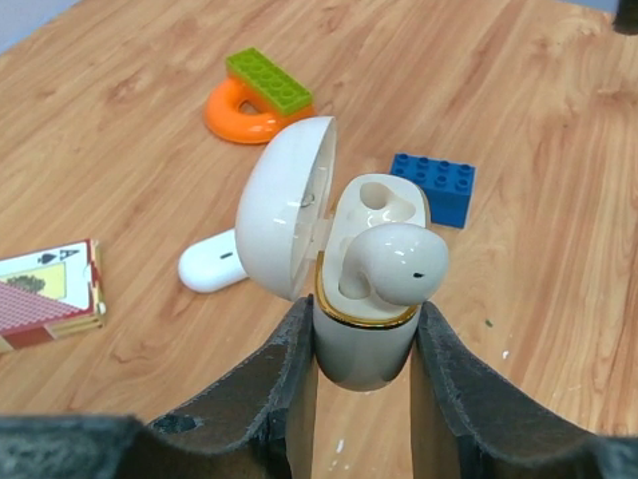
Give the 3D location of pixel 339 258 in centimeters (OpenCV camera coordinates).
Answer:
(0.4, 0.4, 11.6)

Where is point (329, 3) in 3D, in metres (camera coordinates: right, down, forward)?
(0.014, -0.272, 0.669)

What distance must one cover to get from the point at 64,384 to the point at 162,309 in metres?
0.076

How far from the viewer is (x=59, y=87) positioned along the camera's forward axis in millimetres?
585

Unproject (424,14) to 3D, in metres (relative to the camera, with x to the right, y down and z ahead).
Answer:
(0.121, -0.257, 0.651)

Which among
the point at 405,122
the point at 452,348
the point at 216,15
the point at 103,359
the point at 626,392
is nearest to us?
the point at 452,348

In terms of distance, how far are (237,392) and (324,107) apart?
484mm

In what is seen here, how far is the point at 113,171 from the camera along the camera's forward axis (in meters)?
0.508

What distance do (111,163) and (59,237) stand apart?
0.084m

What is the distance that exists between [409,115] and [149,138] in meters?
0.238

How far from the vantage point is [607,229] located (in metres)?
0.443

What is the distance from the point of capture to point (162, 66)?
1.974ft

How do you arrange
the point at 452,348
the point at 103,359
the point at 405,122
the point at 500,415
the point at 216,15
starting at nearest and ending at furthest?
the point at 500,415 → the point at 452,348 → the point at 103,359 → the point at 405,122 → the point at 216,15

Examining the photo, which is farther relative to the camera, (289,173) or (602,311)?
(602,311)

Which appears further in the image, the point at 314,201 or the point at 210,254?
the point at 210,254

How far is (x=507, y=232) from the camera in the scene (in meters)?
0.447

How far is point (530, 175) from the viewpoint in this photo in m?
0.484

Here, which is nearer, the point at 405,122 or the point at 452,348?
the point at 452,348

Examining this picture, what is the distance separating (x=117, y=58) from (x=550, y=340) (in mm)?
500

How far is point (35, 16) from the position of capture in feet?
2.130

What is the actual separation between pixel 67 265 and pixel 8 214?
10.1cm

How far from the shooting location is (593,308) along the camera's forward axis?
0.399 metres

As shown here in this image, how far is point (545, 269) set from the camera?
422mm
